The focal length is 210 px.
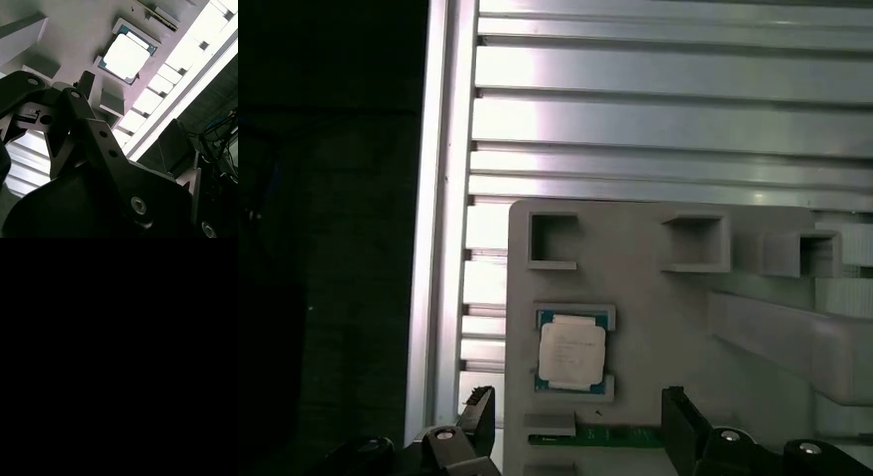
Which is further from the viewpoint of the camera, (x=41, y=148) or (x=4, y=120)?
(x=41, y=148)

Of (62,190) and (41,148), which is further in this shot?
(41,148)

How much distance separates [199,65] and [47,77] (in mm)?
187

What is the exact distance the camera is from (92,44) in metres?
0.246

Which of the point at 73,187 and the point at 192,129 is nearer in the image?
the point at 73,187

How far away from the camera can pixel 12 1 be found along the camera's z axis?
22.1 cm

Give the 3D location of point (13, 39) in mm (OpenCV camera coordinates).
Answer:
(-86, -64, 166)

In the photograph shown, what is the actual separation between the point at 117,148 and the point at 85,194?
23mm

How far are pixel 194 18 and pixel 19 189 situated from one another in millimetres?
408

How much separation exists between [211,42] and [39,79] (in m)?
0.222

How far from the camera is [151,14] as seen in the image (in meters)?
0.210

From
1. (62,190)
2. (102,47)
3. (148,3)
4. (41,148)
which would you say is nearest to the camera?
(62,190)

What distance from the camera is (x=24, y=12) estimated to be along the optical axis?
0.745 ft

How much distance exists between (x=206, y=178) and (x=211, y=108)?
1.285 m

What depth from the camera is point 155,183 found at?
0.086 m

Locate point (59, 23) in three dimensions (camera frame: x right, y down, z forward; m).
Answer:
(-0.067, -0.108, 0.232)

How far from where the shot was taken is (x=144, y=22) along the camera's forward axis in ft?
0.759

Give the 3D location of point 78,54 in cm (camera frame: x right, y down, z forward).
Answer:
(-4.9, -7.8, 25.2)

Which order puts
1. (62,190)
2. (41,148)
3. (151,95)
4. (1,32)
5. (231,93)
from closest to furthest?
(62,190) → (1,32) → (151,95) → (41,148) → (231,93)

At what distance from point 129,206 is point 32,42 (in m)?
0.220

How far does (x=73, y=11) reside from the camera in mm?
226

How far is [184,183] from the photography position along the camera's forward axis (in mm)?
111

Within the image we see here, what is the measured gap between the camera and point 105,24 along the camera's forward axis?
9.19 inches
